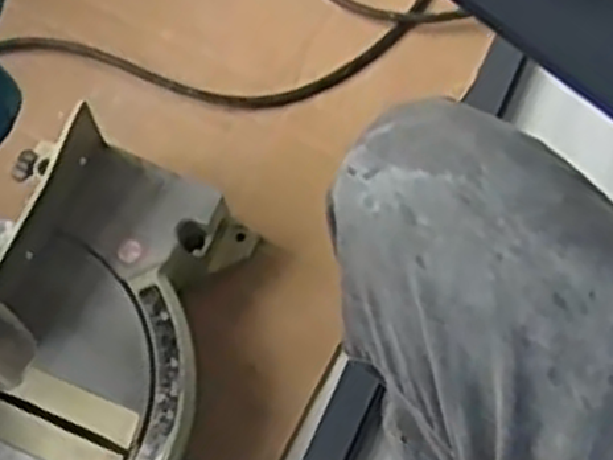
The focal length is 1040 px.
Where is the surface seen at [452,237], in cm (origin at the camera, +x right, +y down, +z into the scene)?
(6.9, 0.4, 49.5)

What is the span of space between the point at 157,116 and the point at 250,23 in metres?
0.14

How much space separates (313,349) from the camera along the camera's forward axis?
35.85 inches

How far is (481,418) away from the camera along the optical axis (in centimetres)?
51.1

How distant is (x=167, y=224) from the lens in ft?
2.86

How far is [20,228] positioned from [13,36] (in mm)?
261

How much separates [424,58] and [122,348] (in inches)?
15.09

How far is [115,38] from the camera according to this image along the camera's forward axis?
1.03 m

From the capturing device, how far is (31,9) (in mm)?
1032

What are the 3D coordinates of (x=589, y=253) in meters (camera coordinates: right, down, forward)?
(0.134, 0.011, 0.493)

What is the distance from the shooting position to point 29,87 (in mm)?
972

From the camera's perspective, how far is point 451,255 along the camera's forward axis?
492 mm

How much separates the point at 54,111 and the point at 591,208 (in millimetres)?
599

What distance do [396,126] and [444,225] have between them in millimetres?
60

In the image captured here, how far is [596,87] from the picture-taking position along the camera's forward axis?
1.608 ft

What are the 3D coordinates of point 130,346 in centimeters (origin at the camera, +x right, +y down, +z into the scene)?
(-14.0, 9.4, 83.1)

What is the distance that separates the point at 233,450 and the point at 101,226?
21.5 cm

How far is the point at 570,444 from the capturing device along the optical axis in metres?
0.48
